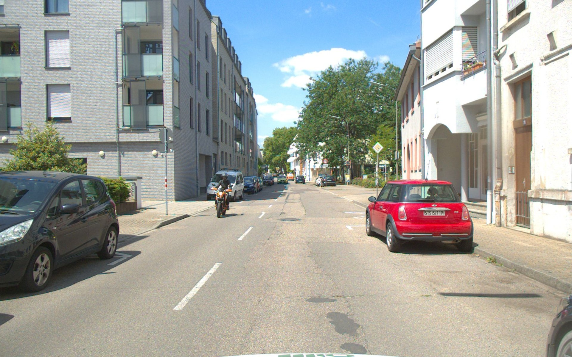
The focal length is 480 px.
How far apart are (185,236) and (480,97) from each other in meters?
9.19

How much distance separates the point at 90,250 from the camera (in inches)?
352

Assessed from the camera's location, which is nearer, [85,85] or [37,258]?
[37,258]

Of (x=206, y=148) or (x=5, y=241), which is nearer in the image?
(x=5, y=241)

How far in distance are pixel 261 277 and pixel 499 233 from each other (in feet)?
22.1

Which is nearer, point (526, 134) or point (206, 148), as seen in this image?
point (526, 134)

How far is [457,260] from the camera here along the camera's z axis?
887 centimetres

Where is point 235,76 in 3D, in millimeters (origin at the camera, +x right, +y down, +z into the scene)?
(-6629, -11415, 57719)

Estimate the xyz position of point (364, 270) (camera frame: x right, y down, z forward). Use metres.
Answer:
(1.21, 1.49, 7.88)

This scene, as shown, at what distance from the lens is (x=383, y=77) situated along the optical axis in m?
72.4

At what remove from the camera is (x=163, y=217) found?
1822 cm

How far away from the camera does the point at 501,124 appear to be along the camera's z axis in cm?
1276

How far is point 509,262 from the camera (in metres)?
8.15

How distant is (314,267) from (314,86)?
63.5 metres

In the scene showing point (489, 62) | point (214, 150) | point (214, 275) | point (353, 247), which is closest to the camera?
point (214, 275)

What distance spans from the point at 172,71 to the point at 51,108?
7.07 m

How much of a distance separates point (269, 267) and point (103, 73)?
22781 mm

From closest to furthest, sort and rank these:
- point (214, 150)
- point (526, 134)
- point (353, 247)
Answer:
1. point (353, 247)
2. point (526, 134)
3. point (214, 150)

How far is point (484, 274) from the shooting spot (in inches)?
298

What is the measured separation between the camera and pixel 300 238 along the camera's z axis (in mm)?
11787

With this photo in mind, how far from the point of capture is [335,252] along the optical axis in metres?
9.73

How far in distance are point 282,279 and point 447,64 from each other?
457 inches

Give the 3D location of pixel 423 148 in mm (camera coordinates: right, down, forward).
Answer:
(5626, -1083, 20430)
